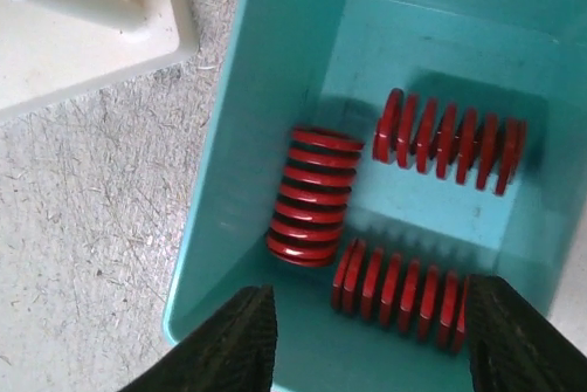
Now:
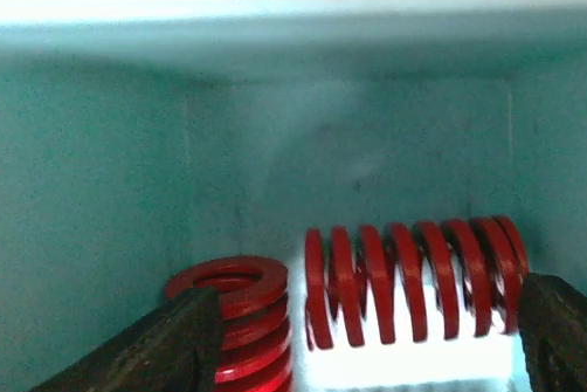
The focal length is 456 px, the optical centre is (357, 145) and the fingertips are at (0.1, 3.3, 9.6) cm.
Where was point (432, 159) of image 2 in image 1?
[490, 78]
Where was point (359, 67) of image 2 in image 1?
out of view
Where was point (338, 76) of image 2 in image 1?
[445, 4]
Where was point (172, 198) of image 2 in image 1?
[321, 58]
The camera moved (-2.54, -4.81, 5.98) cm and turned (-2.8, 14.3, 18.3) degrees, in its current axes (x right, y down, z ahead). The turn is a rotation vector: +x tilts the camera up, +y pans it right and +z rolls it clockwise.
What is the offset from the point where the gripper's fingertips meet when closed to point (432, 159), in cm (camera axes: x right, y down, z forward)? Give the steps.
Same point in image 1: (490, 78)
Lens distortion: small
Without the rotation = (490, 78) rotated by (2.8, -14.3, -18.3) degrees = (345, 38)
Shift in y = 38 - 159 = -121 px
Pixels from centre = 38 - 145 = -107 px
Depth = (focal length × move down - pixels from centre × move ahead) / shift = (456 × (-4.81) - (-107) × 5.98) / (-121) = (-2193.36 - (-639.86)) / (-121) = -1553.5 / (-121) = 12.8 cm
Right of the camera = (x - centre x) × depth / focal length = (432 - 357) × 12.8 / 456 = 2.1 cm
Down from the camera = (y - centre y) × depth / focal length = (159 - 145) × 12.8 / 456 = 0.4 cm
Offset = (right, down, depth) - fingertips = (2.1, 0.4, 12.8) - (0.1, 3.3, 9.6) = (2.0, -2.9, 3.2) cm
If I closed now, would that point be between the fingertips? no
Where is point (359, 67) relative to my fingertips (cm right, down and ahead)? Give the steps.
Same point in image 1: out of view, so can't triangulate
Estimated depth ≈ 10.3 cm
Right of the camera = (x - centre x) × depth / focal length = (359 - 357) × 10.3 / 456 = 0.0 cm
Down from the camera = (y - centre y) × depth / focal length = (67 - 145) × 10.3 / 456 = -1.8 cm
Offset = (right, down, depth) - fingertips = (0.0, -1.8, 10.3) - (0.1, 3.3, 9.6) = (-0.1, -5.1, 0.7) cm
If I closed now, would that point be between the fingertips? no
